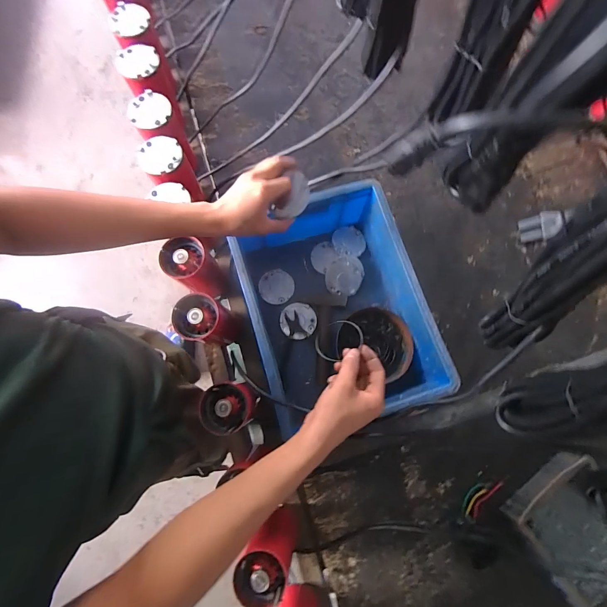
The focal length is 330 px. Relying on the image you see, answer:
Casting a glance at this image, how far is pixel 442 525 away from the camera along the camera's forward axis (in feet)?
2.05

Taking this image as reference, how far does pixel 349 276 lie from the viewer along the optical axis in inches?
27.25

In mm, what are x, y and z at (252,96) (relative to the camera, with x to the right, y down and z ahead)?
(-130, -525, 840)

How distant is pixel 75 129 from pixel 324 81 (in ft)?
5.26

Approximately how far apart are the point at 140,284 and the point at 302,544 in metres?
1.32

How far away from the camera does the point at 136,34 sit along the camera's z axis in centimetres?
66.1

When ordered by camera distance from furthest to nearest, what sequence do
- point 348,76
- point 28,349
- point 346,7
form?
point 348,76, point 346,7, point 28,349

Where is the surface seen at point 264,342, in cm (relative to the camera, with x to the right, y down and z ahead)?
(-6.5, 6.5, 54.7)

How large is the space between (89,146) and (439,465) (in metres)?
2.10

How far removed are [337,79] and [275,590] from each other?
3.474 feet

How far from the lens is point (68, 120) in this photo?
1787mm

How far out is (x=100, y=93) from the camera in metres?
1.80

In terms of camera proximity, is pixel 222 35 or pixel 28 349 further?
pixel 222 35

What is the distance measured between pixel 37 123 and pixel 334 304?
2129 mm

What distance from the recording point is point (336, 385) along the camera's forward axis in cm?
41.1

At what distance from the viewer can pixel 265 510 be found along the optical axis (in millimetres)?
366

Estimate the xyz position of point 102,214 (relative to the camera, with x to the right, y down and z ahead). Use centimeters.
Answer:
(-25.6, -11.3, 42.2)

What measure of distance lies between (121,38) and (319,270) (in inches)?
23.48

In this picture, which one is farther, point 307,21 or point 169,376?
point 307,21

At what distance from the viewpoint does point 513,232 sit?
2.541 feet

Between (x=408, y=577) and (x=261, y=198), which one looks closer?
(x=261, y=198)

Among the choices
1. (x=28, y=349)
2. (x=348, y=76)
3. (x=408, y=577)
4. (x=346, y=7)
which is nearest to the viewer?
(x=28, y=349)

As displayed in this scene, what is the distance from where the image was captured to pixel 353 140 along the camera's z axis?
31.70 inches
